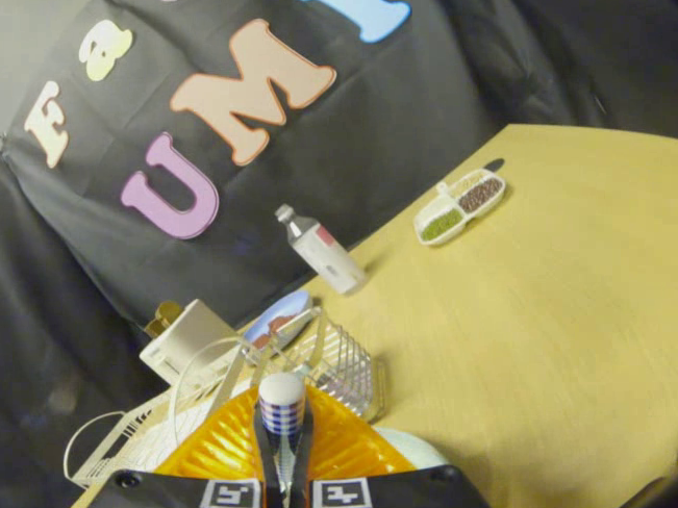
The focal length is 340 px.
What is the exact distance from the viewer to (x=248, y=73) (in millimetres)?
724

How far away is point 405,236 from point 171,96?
0.76 metres

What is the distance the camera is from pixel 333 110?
0.75 meters

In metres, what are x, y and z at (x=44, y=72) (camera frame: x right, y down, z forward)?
(-1.062, -0.805, 0.722)

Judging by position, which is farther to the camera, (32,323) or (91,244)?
(91,244)

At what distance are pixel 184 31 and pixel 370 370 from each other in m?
1.01

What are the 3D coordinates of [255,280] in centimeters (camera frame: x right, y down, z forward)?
(-24.4, 9.1, 98.4)

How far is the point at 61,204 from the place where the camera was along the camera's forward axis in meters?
0.92

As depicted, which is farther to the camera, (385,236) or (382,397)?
(385,236)

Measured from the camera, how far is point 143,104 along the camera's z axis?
77.9 centimetres

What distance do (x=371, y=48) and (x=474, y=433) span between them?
82.3cm

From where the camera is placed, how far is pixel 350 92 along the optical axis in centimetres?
72.0

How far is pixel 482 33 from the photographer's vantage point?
0.57 meters

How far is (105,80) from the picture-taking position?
29.48 inches

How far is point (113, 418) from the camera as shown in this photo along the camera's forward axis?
0.75 meters

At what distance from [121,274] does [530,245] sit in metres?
1.16

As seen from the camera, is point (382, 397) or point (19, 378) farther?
point (19, 378)

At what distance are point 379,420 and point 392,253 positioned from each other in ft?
1.16

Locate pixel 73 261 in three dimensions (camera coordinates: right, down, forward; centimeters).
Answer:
(-95.0, 3.4, 96.2)

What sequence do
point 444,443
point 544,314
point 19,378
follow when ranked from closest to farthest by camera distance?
point 444,443 < point 544,314 < point 19,378

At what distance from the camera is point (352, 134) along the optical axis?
0.77m

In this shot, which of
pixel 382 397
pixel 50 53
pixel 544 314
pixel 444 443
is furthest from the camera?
pixel 50 53

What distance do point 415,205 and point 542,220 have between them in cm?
38.0
